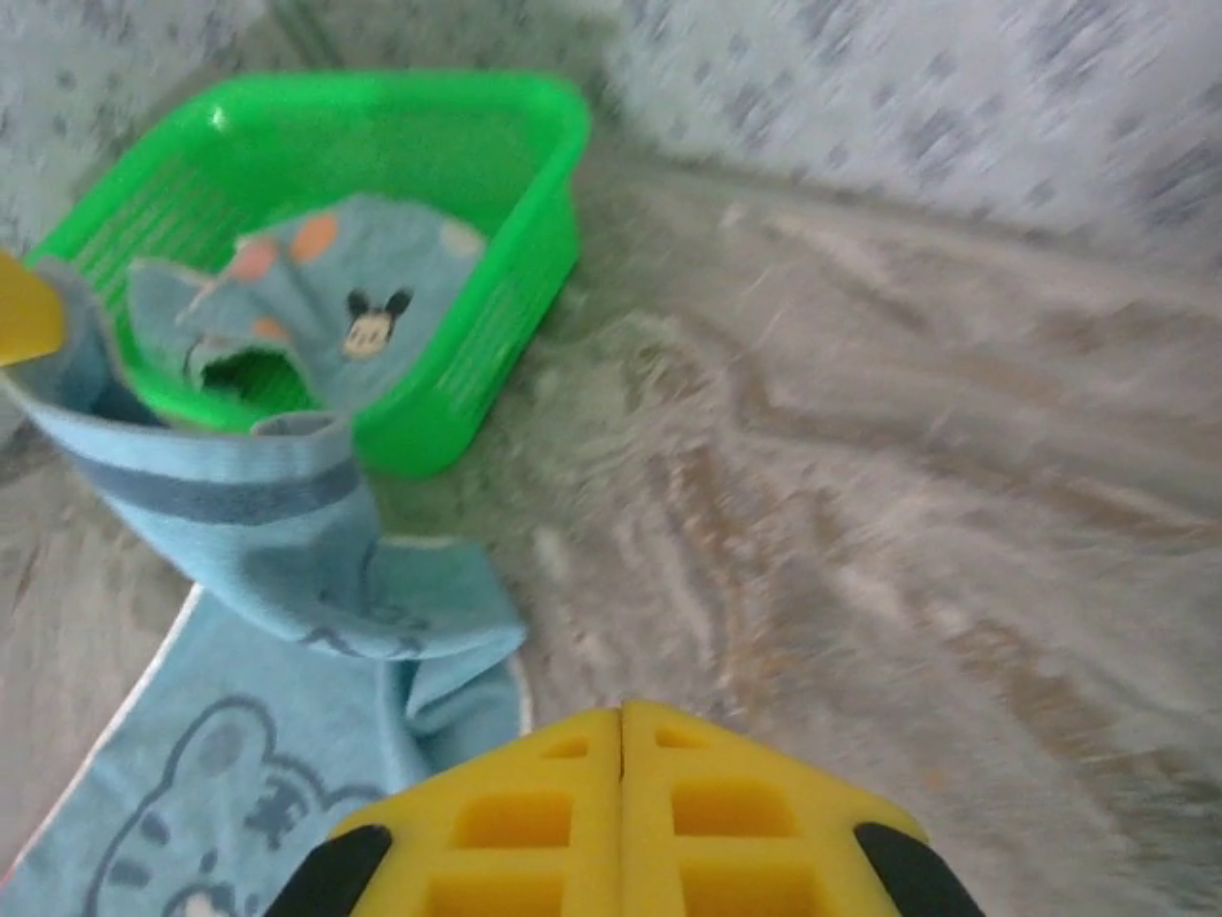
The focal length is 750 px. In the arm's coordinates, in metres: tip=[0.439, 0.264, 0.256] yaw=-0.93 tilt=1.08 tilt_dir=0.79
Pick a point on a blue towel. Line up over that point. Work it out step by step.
Blue towel: at (333, 669)
Where the gripper would land: (791, 899)
Offset right in the image: about -0.217 m
Offset up in the image: about 0.110 m
Image right, in the arm's axes = (cos(yaw), sin(yaw)) = (cos(-0.93), sin(-0.93)) = (0.598, -0.802)
Image up, in the arm's axes = (-sin(yaw), cos(yaw)) = (0.802, 0.598)
Move = offset right * image right + offset up * image up = -0.217 * (0.598, -0.802) + 0.110 * (0.802, 0.598) = (-0.042, 0.240) m
Target = tip + move = (0.439, 0.264) + (-0.042, 0.240) = (0.397, 0.504) m
Length of the move = sqrt((-0.042)^2 + 0.240^2) = 0.244 m
Lined up to begin with (within 0.02 m)? 0.244 >= 0.02, so no
